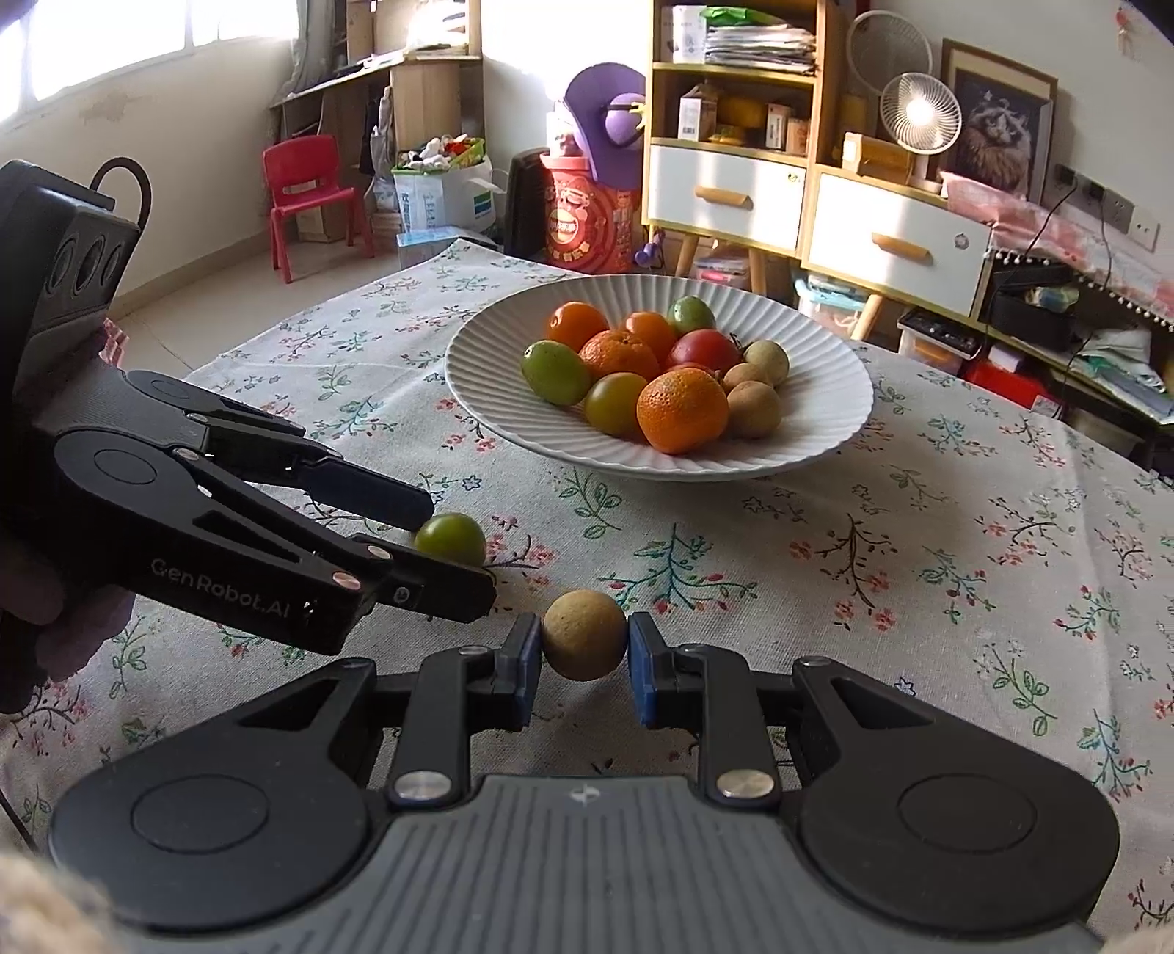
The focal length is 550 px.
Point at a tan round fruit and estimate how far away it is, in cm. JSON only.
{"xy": [585, 635], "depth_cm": 13.3}
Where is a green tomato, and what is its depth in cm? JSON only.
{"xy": [450, 538], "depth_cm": 19.1}
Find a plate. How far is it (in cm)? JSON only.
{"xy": [830, 412], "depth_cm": 23.1}
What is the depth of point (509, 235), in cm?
135.3
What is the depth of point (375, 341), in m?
0.362
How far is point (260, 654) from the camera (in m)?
0.173
